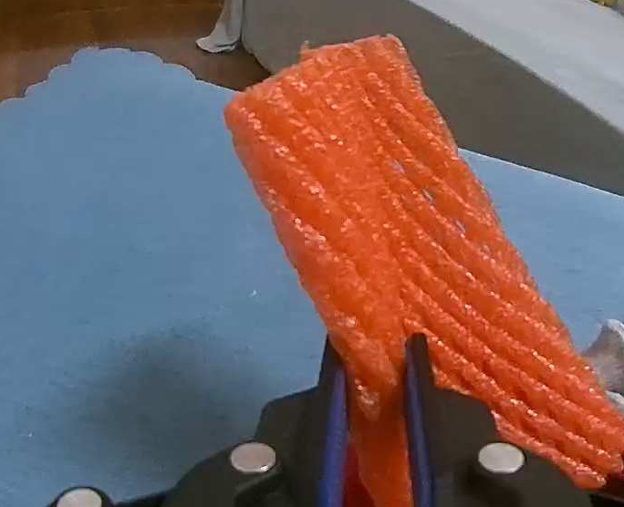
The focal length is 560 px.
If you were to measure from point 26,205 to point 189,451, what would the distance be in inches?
6.68

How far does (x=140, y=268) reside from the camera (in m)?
0.254

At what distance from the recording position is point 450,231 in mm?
128

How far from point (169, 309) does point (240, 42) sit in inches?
71.80

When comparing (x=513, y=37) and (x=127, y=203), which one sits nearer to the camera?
(x=127, y=203)

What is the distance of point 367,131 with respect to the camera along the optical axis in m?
0.125

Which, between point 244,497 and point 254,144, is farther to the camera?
point 254,144

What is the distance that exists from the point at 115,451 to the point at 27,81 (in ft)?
5.476

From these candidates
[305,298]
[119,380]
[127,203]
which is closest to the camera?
[119,380]

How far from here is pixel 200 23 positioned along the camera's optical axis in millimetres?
2038

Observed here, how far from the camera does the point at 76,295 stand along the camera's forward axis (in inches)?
9.21

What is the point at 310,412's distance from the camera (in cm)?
9.1

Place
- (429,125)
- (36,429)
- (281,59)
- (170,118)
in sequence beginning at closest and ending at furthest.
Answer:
(429,125) < (36,429) < (170,118) < (281,59)

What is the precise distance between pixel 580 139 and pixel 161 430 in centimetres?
77.4

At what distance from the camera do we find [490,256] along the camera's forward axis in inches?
5.17

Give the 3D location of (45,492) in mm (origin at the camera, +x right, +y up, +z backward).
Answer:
(-92, -81, -162)

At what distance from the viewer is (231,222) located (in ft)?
0.947

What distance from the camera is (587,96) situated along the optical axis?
0.774 meters

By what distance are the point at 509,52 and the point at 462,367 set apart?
906 mm

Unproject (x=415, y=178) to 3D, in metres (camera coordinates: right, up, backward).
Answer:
(0.024, 0.018, -0.129)

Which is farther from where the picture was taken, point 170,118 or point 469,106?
point 469,106

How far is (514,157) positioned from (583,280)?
654 mm

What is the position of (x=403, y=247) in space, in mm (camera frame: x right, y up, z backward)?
(20, 1, -121)
